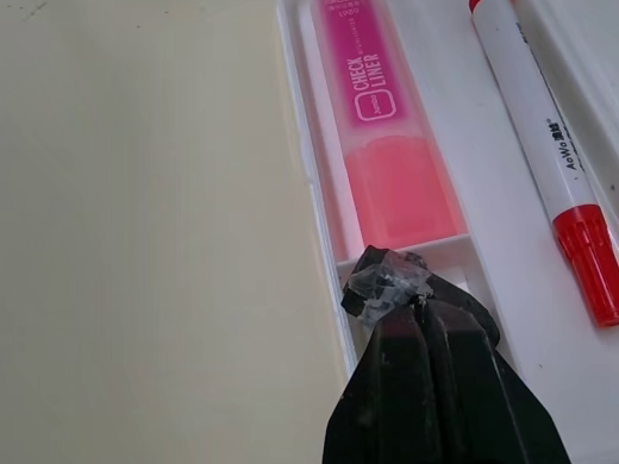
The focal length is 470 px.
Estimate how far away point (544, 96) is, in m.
0.143
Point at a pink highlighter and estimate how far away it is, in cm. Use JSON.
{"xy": [402, 202], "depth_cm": 12.8}
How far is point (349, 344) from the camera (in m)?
0.123
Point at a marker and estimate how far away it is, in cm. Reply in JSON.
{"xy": [573, 208], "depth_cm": 12.8}
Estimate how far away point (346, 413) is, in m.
0.067
